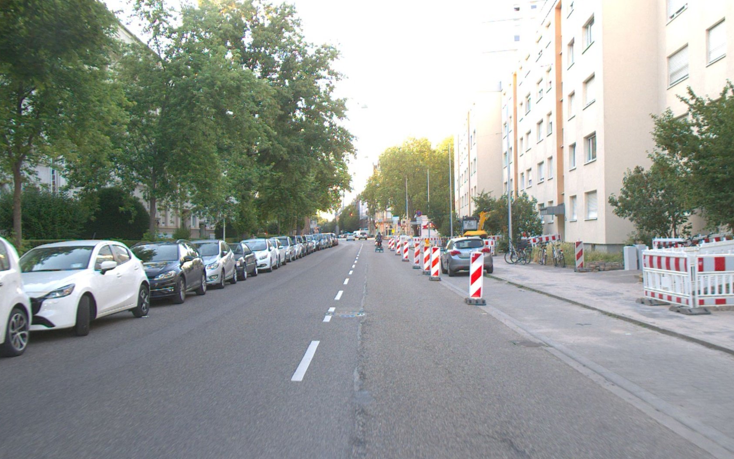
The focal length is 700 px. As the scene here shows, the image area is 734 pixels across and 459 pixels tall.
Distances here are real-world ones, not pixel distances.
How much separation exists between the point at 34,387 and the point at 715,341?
8386 mm

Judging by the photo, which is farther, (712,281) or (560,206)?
(560,206)

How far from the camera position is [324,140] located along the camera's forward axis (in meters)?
56.2

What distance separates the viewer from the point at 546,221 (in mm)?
46772

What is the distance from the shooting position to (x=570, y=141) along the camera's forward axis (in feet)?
130

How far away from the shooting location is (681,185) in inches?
802

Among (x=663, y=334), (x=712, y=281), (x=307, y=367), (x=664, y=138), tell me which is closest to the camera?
(x=307, y=367)

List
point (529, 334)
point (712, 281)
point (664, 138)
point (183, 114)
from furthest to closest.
point (183, 114)
point (664, 138)
point (712, 281)
point (529, 334)

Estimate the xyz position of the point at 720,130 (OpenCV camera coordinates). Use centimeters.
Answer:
(887, -236, 1732)

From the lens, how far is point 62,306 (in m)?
10.8

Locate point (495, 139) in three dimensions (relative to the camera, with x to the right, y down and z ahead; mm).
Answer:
(12901, -8653, 70003)

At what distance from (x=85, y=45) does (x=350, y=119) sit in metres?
46.6

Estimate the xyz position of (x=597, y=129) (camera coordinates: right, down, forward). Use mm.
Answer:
(11226, -4614, 33836)

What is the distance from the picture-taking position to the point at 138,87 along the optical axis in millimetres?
30780

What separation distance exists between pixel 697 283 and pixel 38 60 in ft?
46.5

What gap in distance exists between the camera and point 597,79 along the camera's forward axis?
1325 inches

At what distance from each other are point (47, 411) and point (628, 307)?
11.1m

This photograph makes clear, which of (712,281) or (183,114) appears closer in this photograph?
(712,281)

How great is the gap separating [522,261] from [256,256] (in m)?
13.0

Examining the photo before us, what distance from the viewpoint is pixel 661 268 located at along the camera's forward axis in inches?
557

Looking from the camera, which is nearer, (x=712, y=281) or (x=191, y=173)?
(x=712, y=281)

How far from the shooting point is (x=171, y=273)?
1640 centimetres

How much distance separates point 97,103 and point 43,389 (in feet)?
45.3
